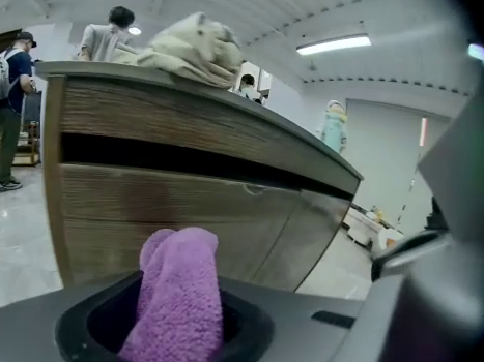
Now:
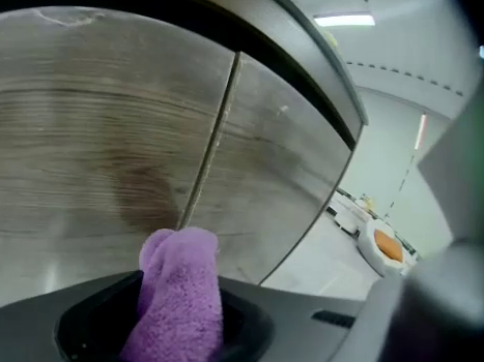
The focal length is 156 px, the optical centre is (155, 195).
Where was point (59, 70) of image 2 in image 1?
[246, 214]
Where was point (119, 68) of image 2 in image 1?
[264, 211]
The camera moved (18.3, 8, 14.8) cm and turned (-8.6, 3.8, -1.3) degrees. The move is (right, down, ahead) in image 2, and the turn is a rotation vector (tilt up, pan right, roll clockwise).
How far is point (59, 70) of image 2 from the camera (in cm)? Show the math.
Match in image 1: (246, 214)
Lens distortion: too large to triangulate
Depth ~ 7.6 cm
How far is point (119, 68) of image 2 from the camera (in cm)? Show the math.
Match in image 1: (264, 211)
Lens distortion: too large to triangulate
Depth ~ 8.5 cm
